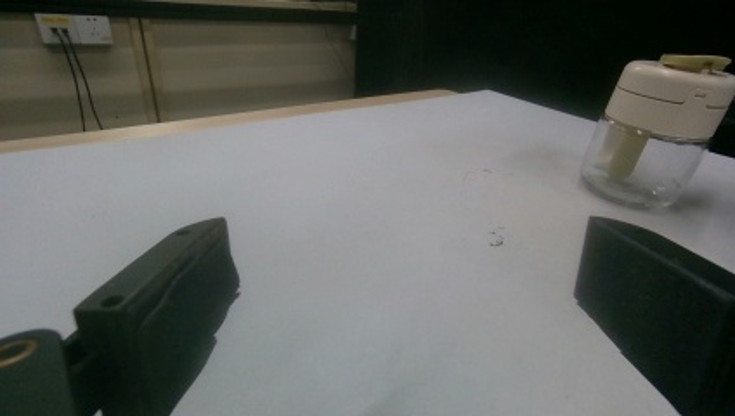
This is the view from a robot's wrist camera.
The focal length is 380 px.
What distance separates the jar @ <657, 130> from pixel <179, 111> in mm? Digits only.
1494
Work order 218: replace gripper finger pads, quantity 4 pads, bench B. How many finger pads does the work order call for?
The work order calls for 4 pads.
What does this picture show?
Two dark gripper fingers reach over a white tabletop, with a clear glass container with a cream lid on the right and a wall with a power outlet in the background.
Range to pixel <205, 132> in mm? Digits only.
393
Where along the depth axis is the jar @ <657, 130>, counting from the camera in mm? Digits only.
302
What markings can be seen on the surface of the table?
There are a few small dark scuffs or smudges on it.
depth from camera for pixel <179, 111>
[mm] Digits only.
1419
